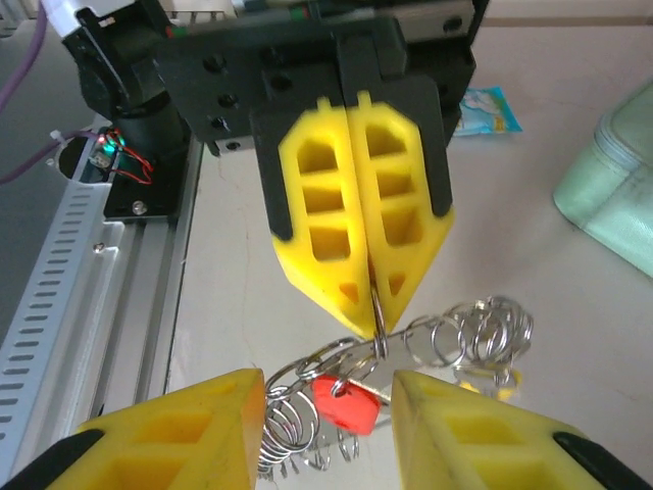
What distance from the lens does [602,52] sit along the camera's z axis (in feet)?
1.90

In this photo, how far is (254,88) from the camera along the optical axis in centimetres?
12.5

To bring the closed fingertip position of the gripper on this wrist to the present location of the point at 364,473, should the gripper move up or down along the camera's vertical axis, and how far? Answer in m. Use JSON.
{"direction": "down", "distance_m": 0.118}

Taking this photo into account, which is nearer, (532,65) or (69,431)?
(69,431)

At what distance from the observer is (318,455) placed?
0.27m

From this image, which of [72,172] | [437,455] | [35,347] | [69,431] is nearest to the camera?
[437,455]

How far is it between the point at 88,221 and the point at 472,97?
0.44 m

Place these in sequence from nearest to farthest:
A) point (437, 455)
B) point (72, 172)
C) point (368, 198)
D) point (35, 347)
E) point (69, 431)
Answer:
point (437, 455)
point (368, 198)
point (69, 431)
point (35, 347)
point (72, 172)

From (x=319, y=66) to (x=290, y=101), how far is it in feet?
0.05

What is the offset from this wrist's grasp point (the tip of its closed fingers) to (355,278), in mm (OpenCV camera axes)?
(7, -25, 14)

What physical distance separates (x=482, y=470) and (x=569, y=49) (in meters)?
0.70

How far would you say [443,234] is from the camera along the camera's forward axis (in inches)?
4.30

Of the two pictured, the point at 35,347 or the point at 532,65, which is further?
the point at 532,65

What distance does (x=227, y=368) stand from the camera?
0.995ft

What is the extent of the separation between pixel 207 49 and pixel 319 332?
246 millimetres

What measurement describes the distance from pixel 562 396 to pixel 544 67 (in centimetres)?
46.0

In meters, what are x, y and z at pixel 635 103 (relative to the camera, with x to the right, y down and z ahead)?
(0.280, -0.127, 0.357)

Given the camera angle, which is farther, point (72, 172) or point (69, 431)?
point (72, 172)

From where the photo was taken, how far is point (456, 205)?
402mm

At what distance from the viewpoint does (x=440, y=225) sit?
0.358ft

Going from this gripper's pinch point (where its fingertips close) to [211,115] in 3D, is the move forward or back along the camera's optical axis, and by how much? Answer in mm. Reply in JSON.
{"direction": "forward", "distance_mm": 39}

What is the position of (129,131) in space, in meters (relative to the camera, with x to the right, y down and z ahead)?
(-0.182, -0.106, 0.370)

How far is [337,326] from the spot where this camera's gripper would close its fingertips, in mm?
232

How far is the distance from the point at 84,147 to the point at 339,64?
42.8cm

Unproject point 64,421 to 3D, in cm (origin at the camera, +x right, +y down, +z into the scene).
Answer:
(-18.2, 12.4, 27.8)

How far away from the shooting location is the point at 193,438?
0.07 meters

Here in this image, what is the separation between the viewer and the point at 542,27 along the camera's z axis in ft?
2.08
